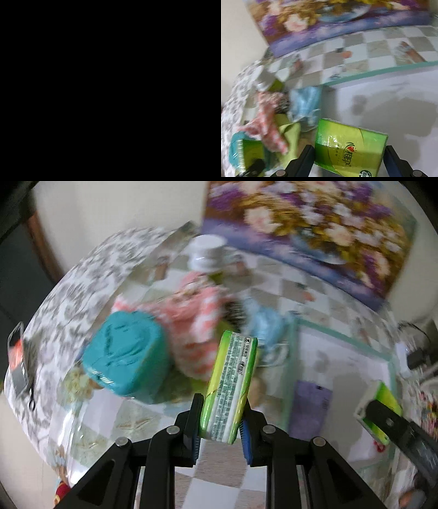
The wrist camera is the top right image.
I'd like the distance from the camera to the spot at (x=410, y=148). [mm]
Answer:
Approx. 167 mm.
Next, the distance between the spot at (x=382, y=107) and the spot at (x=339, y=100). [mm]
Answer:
Approx. 89 mm.
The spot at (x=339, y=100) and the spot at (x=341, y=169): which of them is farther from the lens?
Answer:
The spot at (x=339, y=100).
